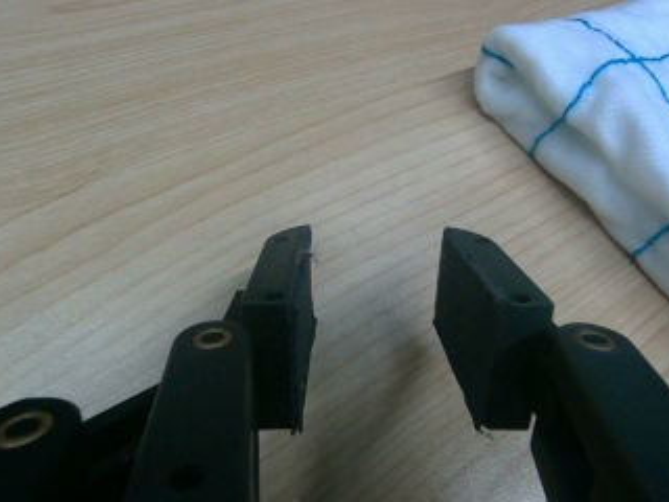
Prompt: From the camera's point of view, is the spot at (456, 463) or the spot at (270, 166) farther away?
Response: spot at (270, 166)

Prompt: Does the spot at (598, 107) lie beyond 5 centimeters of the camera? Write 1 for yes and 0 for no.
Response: 1

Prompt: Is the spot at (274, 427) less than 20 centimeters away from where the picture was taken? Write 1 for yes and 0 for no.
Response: 1

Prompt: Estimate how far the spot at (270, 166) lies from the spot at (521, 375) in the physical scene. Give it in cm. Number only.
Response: 9.4

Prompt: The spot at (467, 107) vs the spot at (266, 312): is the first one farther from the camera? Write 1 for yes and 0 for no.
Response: 1

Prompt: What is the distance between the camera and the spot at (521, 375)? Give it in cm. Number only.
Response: 7.4

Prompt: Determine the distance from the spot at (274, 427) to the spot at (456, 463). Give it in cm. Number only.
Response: 4.3

